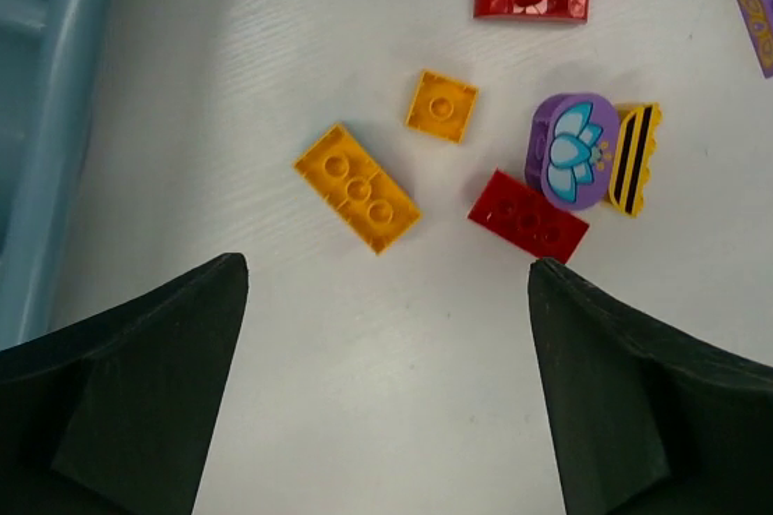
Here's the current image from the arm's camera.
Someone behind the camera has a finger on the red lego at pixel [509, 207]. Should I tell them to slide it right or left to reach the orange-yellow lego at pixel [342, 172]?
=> left
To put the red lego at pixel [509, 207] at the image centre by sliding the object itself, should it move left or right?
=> left
